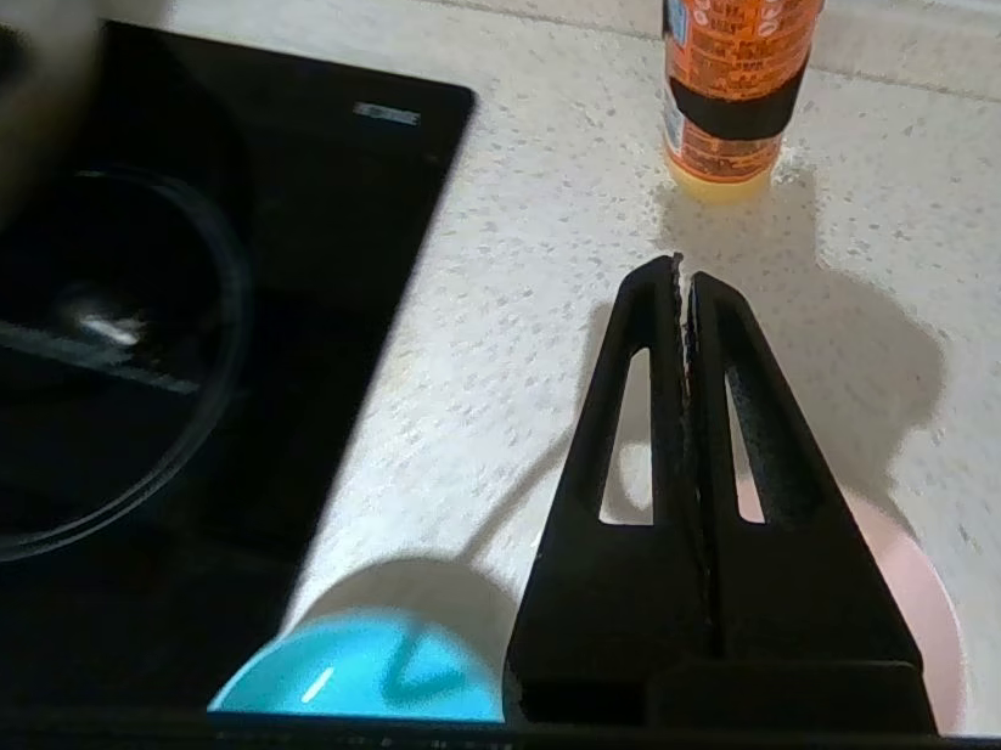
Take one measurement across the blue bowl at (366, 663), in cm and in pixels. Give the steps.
Real size ~ 8.3 cm
Endpoints: (250, 659), (488, 668)
Size in pixels = sqrt((488 - 250)**2 + (668 - 659)**2) = 238 px
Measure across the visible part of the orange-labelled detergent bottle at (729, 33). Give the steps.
Real size ~ 5.5 cm
Endpoints: (663, 28), (811, 40)
Size in pixels = sqrt((811 - 663)**2 + (40 - 28)**2) = 148 px
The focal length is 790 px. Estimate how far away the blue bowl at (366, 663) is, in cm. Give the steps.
Depth = focal length * real size / size in pixels = 790 * 8.3 / 238 = 27.6 cm
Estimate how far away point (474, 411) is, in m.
0.344
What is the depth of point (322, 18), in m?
0.435
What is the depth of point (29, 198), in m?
0.381
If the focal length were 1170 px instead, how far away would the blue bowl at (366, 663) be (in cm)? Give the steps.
Depth = focal length * real size / size in pixels = 1170 * 8.3 / 238 = 40.8 cm
